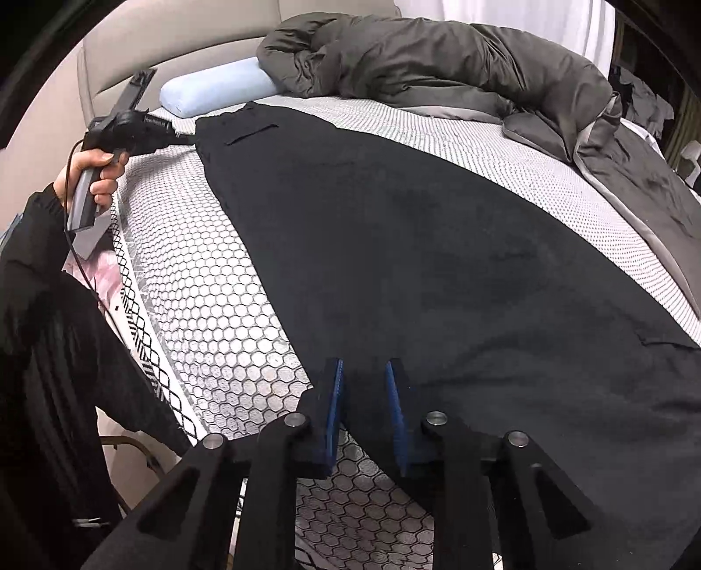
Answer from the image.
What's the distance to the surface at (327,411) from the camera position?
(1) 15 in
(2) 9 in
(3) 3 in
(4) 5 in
(3)
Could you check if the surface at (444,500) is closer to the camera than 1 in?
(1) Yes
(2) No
(2)
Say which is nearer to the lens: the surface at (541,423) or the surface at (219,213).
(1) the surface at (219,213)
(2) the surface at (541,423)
(2)
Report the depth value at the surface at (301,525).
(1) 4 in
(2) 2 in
(1)
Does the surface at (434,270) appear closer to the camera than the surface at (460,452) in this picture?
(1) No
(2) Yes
(1)
